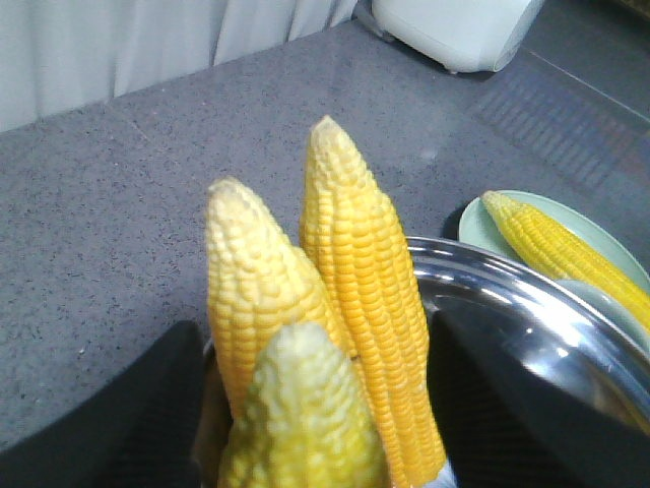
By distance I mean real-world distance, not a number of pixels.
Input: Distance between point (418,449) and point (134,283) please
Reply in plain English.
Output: In the real scene, point (418,449) and point (134,283) are separated by 21.8 centimeters, point to point.
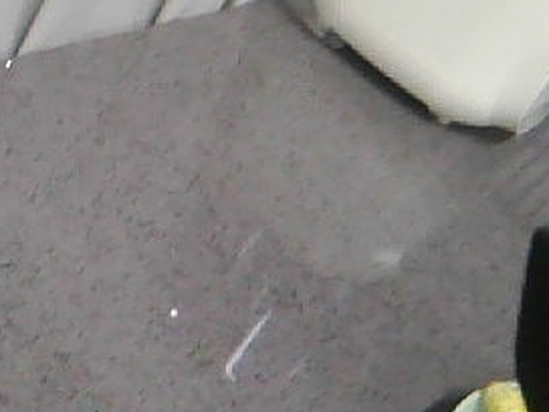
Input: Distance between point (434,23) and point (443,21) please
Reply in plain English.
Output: In the real scene, point (434,23) and point (443,21) are separated by 0.6 centimeters, point to point.
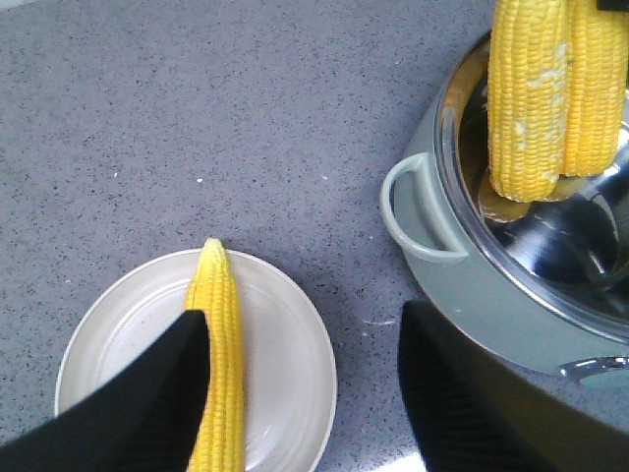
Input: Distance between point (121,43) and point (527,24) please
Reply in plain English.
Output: In the real scene, point (121,43) and point (527,24) are separated by 38.0 centimeters, point to point.
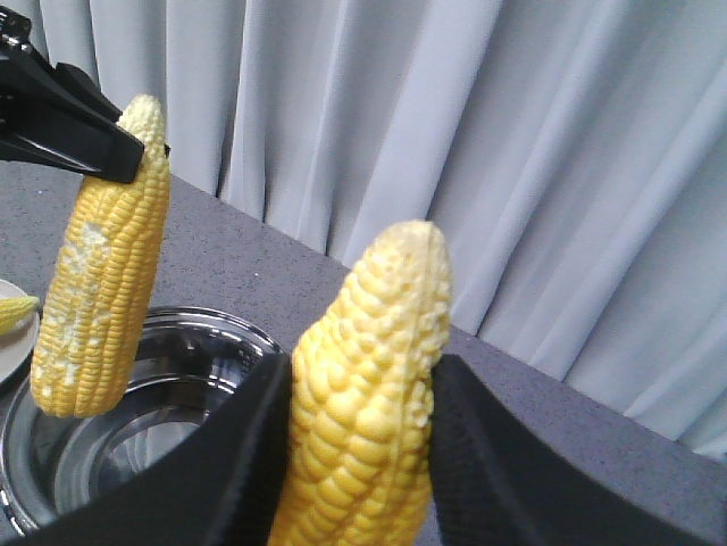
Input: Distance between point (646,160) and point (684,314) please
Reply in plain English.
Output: In the real scene, point (646,160) and point (684,314) are separated by 19.6 centimeters, point to point.
